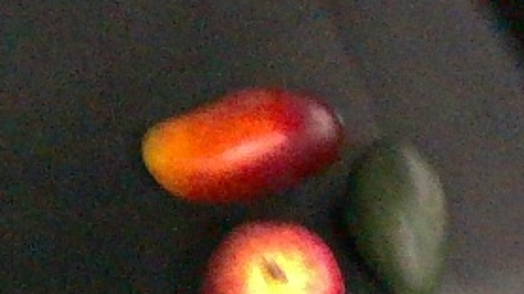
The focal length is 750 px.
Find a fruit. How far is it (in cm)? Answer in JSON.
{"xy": [255, 142], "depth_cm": 45.1}
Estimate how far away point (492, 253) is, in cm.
46.4
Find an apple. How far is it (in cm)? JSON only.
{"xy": [272, 293], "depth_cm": 38.4}
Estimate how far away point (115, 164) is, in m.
0.50
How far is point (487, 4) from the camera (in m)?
0.56
